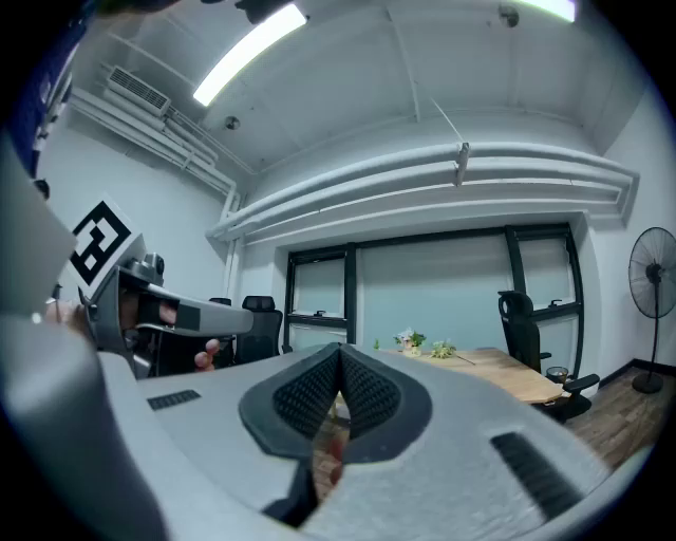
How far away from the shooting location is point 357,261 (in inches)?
70.20

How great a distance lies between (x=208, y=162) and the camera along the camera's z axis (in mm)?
1699

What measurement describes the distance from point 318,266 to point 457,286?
1.573 m

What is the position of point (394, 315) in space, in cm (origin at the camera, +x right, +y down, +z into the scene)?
(54.5, 49.8, 151.4)

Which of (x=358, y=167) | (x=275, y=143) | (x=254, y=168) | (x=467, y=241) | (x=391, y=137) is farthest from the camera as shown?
(x=254, y=168)

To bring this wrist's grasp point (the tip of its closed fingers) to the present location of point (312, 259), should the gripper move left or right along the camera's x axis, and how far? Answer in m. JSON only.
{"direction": "left", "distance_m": 0.354}

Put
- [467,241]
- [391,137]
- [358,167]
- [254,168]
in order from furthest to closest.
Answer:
[254,168] > [391,137] > [467,241] > [358,167]

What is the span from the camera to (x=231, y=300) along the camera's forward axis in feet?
6.277

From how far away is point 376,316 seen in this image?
1.596 meters

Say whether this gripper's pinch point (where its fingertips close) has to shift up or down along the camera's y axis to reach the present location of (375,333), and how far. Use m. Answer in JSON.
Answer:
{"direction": "down", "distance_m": 0.648}

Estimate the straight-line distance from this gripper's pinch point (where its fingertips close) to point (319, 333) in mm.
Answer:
1882

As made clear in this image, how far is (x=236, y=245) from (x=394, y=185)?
2226 mm

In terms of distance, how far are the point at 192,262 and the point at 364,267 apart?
94.25 inches

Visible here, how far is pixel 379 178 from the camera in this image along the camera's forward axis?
1108 millimetres

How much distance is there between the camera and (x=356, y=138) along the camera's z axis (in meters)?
1.689

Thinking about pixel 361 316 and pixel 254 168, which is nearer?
pixel 361 316

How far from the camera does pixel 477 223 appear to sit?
3.742 feet

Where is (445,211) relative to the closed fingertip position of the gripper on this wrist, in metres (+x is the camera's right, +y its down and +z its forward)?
(0.894, -0.510, 1.060)

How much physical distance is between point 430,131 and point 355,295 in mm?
1969

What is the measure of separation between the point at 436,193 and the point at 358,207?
708 mm

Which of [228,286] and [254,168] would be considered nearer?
[228,286]

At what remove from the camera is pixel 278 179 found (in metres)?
2.205

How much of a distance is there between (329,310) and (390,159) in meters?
1.612

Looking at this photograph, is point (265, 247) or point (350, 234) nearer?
point (350, 234)

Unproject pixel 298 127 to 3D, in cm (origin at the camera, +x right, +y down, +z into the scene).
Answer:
(-56.7, -187.8, 171.7)

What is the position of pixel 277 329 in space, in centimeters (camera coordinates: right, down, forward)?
(-68.2, 68.6, 159.2)

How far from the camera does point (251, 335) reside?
145.8 cm
